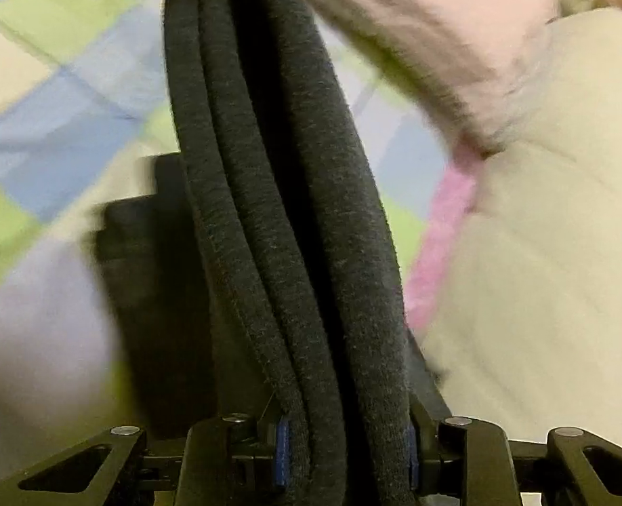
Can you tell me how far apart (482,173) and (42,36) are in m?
0.751

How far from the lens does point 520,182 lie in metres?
0.773

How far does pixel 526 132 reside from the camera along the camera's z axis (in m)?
0.834

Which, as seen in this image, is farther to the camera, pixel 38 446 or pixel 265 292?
pixel 38 446

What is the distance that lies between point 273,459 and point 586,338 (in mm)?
554

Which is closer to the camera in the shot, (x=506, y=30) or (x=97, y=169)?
(x=97, y=169)

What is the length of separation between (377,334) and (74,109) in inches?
21.91

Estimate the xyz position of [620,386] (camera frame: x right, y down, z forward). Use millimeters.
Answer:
(353, 148, 483)

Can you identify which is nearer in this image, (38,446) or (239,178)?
(239,178)

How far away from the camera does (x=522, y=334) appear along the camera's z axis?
1.866ft

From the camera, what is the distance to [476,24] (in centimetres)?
73.1

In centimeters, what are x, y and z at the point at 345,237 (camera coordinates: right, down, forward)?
(0.6, -0.3, 9.1)

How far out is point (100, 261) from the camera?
486mm

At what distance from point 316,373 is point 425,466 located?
0.091ft

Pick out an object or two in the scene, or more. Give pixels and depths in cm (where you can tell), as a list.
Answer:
- white pillow [552,213]: 68.2 cm
- garment [280,186]

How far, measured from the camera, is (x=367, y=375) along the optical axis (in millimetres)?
91

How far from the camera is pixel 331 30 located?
80.2cm

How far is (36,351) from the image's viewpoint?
1.394 ft
